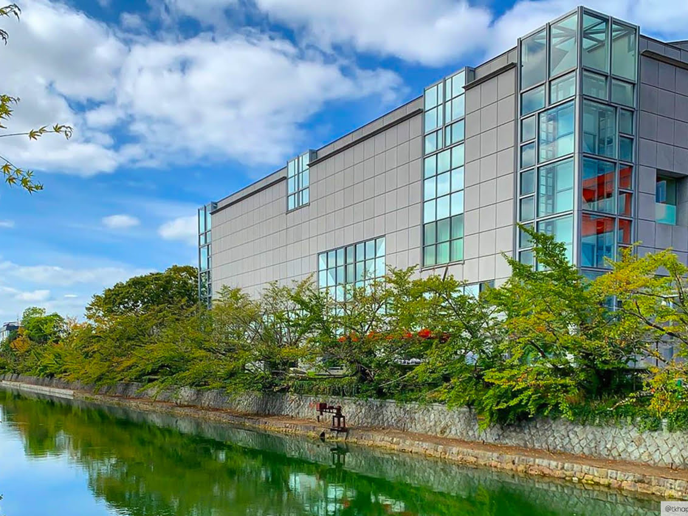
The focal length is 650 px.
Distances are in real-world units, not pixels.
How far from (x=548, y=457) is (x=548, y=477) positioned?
54 centimetres

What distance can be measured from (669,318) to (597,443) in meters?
3.53

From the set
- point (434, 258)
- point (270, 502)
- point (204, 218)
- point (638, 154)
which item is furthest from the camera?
point (204, 218)

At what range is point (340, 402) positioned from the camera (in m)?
21.2

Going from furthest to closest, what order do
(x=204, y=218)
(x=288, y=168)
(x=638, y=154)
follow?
(x=204, y=218) > (x=288, y=168) > (x=638, y=154)

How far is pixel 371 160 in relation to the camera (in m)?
29.1

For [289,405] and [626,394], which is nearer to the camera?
[626,394]

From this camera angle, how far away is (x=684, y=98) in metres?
21.3

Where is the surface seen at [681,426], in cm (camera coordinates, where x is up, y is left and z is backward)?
(-308, -615, -1177)

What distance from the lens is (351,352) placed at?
65.7ft

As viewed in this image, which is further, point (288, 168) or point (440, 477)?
point (288, 168)

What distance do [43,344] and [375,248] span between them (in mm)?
42847

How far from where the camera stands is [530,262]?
20.1 metres

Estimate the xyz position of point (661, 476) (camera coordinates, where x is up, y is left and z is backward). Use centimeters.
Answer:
(-382, -557, -1134)

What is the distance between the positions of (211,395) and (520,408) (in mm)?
17341

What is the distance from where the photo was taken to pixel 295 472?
50.8 ft

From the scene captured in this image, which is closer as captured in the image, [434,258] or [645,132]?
[645,132]

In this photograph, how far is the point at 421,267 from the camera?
83.2 feet

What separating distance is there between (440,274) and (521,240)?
158 inches

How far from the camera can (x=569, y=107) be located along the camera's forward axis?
64.7 feet

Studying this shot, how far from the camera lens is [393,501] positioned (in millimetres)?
12304

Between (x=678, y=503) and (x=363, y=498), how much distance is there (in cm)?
559

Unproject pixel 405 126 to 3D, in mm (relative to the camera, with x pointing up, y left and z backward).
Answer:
(5449, -2536, -26946)
